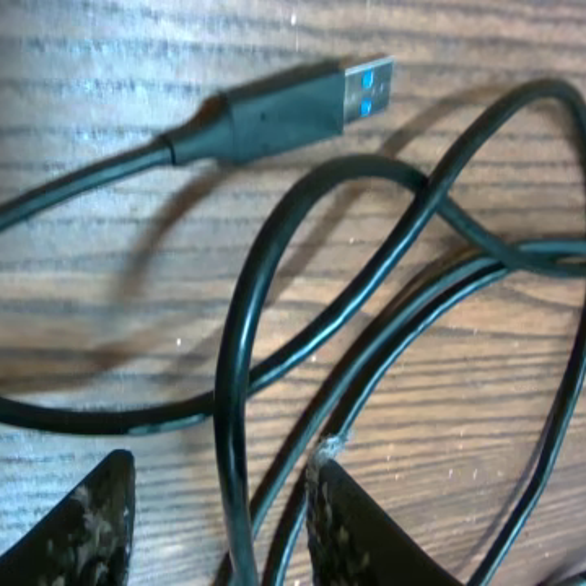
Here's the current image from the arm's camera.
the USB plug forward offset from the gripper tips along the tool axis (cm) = 3.5
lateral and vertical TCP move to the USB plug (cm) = 1.2 right, 5.9 up
